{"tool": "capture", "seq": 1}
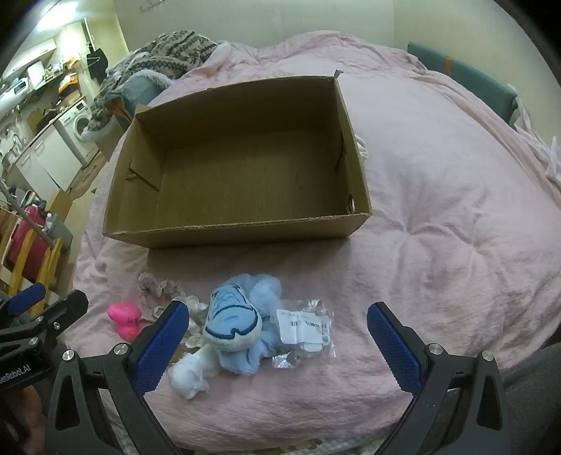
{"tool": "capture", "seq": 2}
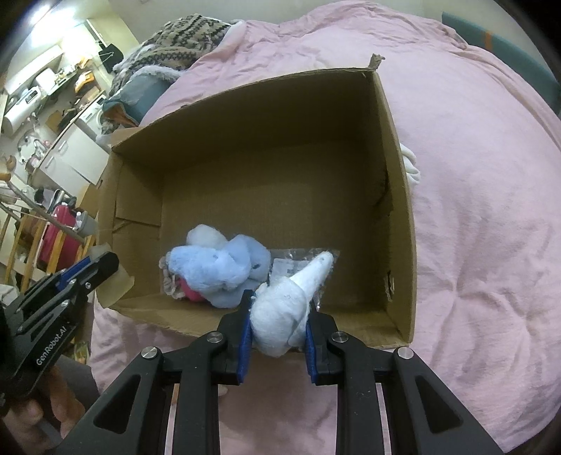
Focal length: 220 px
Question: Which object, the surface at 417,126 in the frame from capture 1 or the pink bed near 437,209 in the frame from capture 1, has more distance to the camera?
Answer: surface at 417,126 in the frame from capture 1

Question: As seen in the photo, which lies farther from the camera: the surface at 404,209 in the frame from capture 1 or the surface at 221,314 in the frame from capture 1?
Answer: surface at 404,209 in the frame from capture 1

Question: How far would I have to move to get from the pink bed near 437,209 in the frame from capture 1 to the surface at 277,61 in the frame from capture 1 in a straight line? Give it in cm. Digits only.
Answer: 123.6

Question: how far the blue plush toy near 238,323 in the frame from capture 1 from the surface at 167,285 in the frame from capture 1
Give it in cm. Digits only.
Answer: 12.8

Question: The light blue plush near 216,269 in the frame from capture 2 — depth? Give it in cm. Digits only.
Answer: 15.5

